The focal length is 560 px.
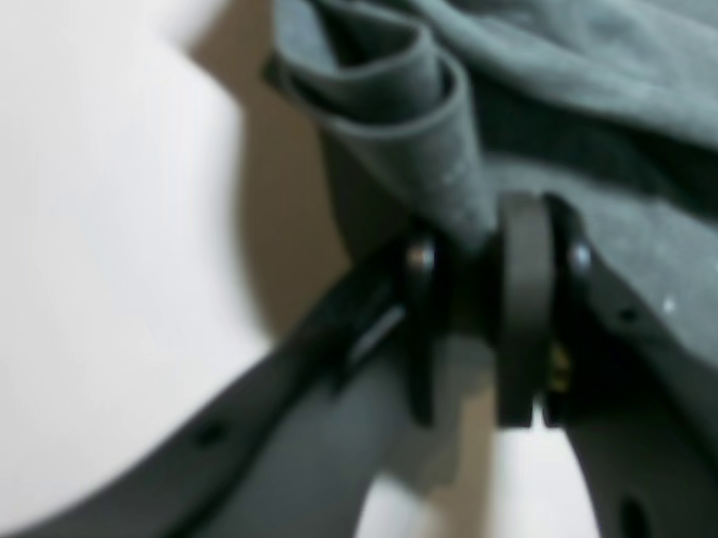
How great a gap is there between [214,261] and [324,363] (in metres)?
0.043

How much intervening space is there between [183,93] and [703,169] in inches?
4.43

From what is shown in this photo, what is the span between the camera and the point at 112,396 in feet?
0.350

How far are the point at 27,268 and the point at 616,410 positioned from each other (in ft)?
0.325

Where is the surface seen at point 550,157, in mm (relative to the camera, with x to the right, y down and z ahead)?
(42, -25, 117)

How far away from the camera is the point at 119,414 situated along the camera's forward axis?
10.7 centimetres

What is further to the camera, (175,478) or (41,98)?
(41,98)

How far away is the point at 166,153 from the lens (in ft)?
0.368

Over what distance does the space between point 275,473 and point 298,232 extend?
58 millimetres

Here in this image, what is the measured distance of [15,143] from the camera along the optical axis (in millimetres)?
110

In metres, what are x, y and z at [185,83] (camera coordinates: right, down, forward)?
(-0.031, -0.035, 0.114)

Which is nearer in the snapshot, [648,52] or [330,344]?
[330,344]

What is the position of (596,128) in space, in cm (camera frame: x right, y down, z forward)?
(5.3, -3.2, 11.7)

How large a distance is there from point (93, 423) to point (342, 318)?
5.0cm

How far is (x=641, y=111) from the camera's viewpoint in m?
0.110

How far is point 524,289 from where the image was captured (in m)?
0.090

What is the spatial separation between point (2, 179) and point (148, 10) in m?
0.039

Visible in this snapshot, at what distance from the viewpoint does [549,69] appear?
0.109m

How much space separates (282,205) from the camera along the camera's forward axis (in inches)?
4.47

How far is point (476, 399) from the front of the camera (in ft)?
0.371
